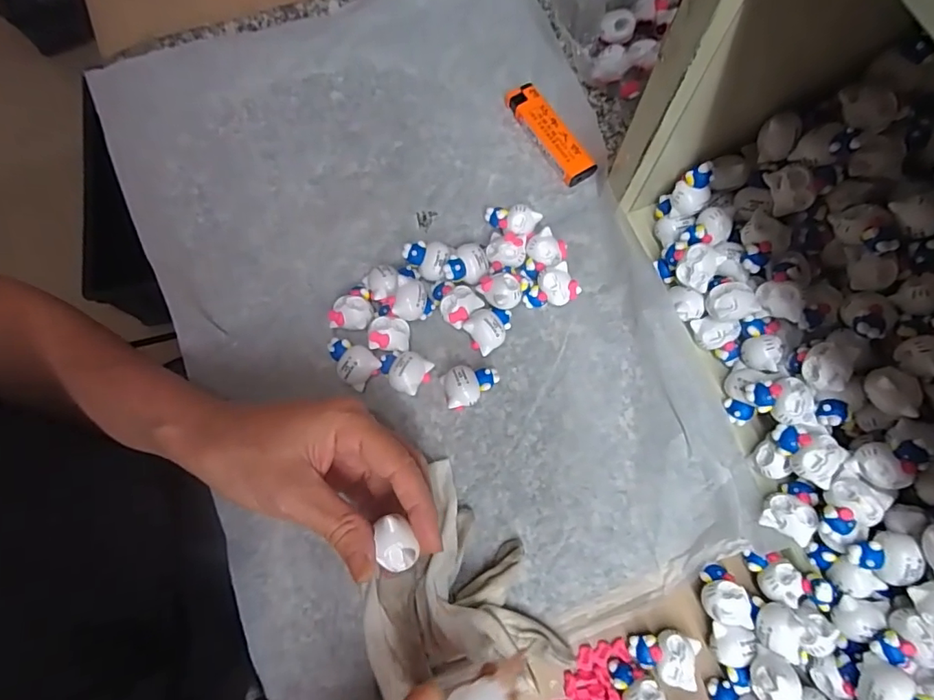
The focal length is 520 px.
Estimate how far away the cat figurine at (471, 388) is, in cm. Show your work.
Endpoints: (440, 379), (499, 379)
Actual size ≈ 3.6 cm
Apparent size = 499 − 440 = 59 px
Depth = focal length × actual size / apparent size = 520 × 3.6 / 59 = 31.7 cm
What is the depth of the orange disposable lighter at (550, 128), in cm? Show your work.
Endpoints: (515, 88), (585, 180)
Actual size ≈ 8.1 cm
Apparent size = √((585 − 515)² + (180 − 88)²) = 116 px
Depth = focal length × actual size / apparent size = 520 × 8.1 / 116 = 36.3 cm
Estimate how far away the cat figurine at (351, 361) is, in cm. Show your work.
Endpoints: (331, 340), (377, 374)
Actual size ≈ 3.6 cm
Apparent size = √((377 − 331)² + (374 − 340)²) = 57 px
Depth = focal length × actual size / apparent size = 520 × 3.6 / 57 = 32.8 cm
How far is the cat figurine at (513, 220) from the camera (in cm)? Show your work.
Endpoints: (484, 212), (539, 223)
Actual size ≈ 3.7 cm
Apparent size = √((539 − 484)² + (223 − 212)²) = 56 px
Depth = focal length × actual size / apparent size = 520 × 3.7 / 56 = 34.4 cm
